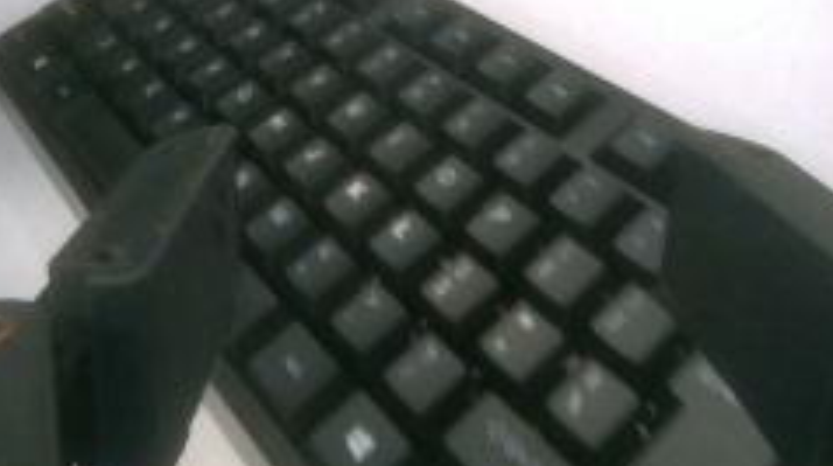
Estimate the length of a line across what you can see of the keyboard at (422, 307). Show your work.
True size ≈ 12.5 cm
Edge pixels: (252, 432), (676, 123)
Size in pixels = √((676 - 252)² + (432 - 123)²) = 525 px
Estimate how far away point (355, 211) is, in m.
0.193
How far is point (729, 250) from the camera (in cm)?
8.5
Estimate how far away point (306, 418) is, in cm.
16.0
